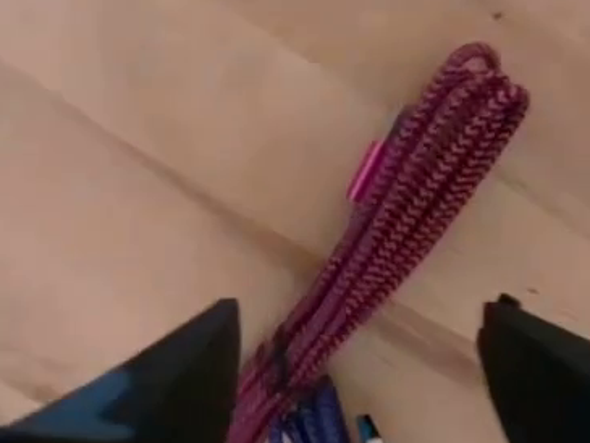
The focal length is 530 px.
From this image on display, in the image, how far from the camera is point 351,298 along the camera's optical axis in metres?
0.14

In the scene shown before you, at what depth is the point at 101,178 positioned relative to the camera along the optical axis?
15.9 centimetres

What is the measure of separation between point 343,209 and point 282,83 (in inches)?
1.53

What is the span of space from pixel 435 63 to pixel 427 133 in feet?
0.08

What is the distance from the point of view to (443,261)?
0.15 metres

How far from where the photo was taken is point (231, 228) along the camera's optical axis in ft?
0.51

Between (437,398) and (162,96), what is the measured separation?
0.392ft

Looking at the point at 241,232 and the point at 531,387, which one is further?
the point at 241,232

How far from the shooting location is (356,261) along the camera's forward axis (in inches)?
5.31

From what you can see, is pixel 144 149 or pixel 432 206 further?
pixel 144 149

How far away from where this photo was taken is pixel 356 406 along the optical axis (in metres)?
0.16

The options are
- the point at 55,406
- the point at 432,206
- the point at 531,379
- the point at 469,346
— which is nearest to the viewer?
the point at 55,406

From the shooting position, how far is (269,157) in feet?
0.49

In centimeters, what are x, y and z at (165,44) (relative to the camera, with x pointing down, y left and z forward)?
(-5.0, 3.6, 14.9)

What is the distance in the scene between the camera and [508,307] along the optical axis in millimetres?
99

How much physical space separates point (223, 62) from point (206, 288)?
6.6cm

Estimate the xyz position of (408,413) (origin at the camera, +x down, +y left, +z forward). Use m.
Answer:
(0.058, -0.034, 0.157)

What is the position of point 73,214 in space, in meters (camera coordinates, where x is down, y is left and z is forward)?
(-0.002, 0.067, 0.162)

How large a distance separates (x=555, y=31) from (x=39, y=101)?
145 mm

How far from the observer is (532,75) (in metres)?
0.14

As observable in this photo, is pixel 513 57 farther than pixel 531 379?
Yes

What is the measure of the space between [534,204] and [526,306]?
1.15 inches

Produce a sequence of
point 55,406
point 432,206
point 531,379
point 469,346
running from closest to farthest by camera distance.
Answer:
point 55,406, point 531,379, point 432,206, point 469,346
